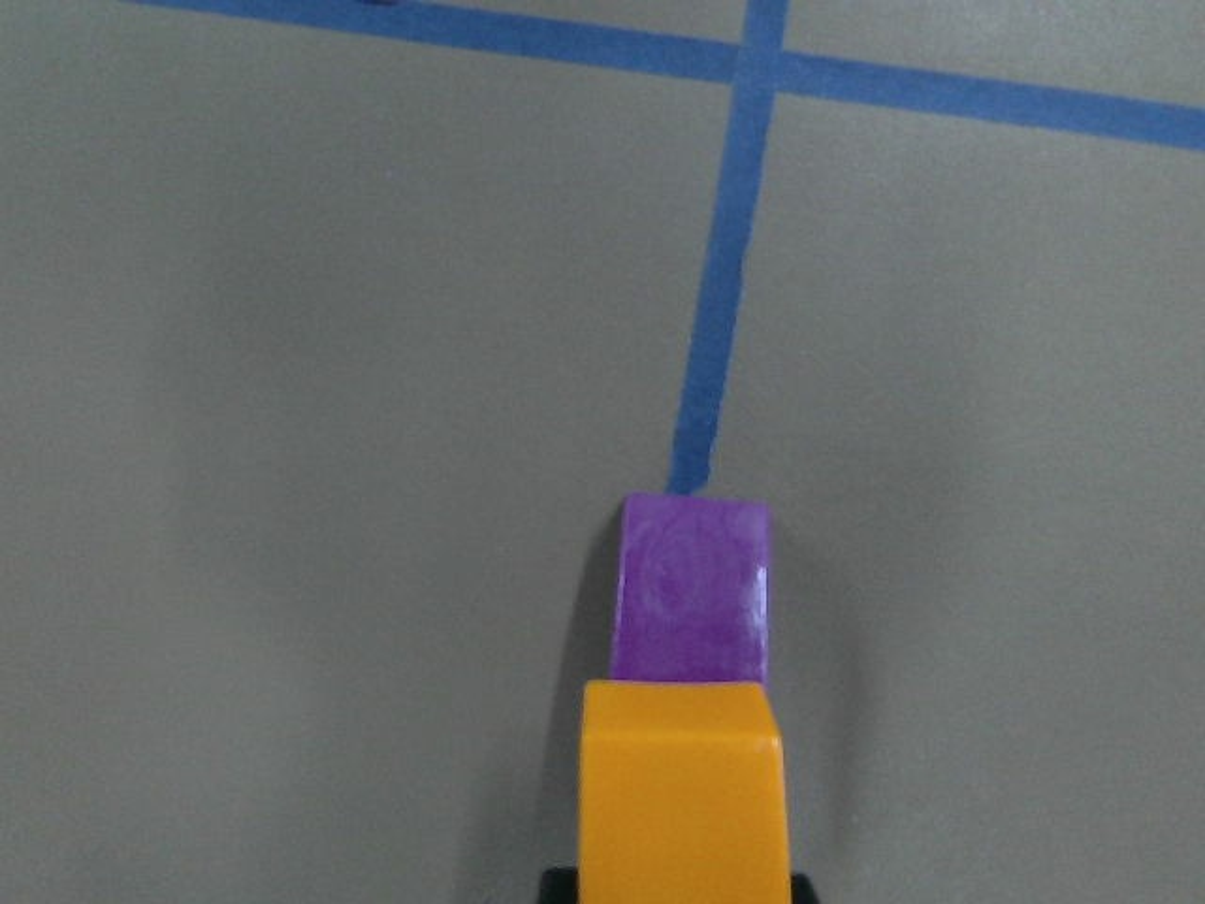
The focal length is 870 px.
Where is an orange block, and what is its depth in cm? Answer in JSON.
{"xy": [684, 795], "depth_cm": 13.6}
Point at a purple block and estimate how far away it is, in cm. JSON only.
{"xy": [691, 622], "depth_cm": 17.8}
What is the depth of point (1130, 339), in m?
0.201
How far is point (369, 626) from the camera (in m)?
0.209
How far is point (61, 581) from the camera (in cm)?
21.4
